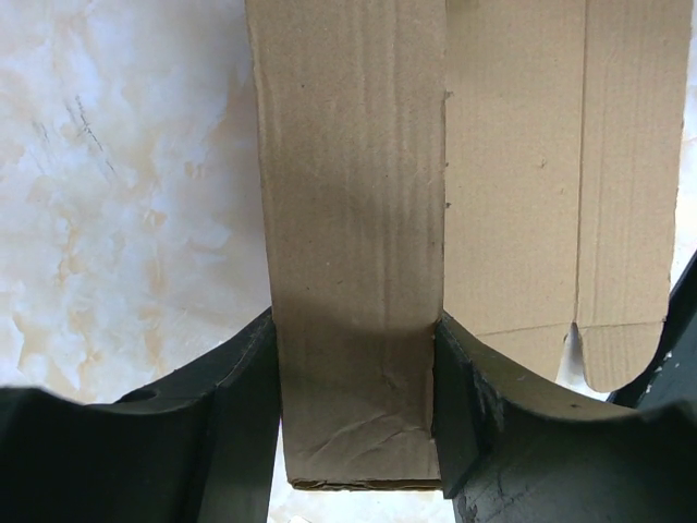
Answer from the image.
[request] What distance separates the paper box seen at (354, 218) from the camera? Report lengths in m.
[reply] 0.114 m
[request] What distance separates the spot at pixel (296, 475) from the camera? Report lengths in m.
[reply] 0.132 m
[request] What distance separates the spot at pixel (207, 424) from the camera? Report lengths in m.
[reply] 0.065 m
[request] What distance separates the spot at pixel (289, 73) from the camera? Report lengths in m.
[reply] 0.105 m
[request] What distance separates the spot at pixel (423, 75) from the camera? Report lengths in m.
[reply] 0.105 m
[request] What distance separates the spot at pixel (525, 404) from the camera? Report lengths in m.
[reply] 0.065 m
